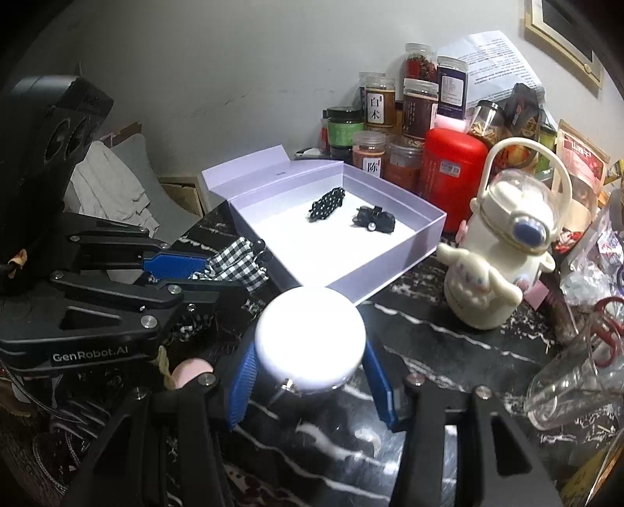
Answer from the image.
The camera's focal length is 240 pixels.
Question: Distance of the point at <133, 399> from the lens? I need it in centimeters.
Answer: 5.8 centimeters

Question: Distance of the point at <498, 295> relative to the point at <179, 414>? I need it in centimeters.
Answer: 21.9 centimeters

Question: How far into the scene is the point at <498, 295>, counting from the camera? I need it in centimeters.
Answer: 15.2 centimeters

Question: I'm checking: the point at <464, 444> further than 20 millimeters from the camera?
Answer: Yes

